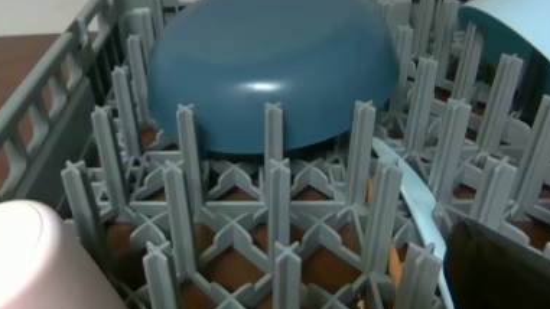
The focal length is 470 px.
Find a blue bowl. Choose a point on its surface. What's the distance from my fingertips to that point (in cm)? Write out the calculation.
Where the fingertips would meet: at (205, 262), depth ≈ 9.5 cm
Blue bowl: at (283, 42), depth ≈ 31.6 cm
Forward = object depth - fingertip depth = 31.6 - 9.5 = 22.1 cm
Right of the fingertips ≈ 5.2 cm
Down from the fingertips ≈ -6.7 cm
Total distance = √(forward² + right² + down²) = √(22.1² + 5.2² + (-6.7)²) = 23.7 cm
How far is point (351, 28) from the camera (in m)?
0.319
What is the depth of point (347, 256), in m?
0.276
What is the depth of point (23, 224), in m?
0.190
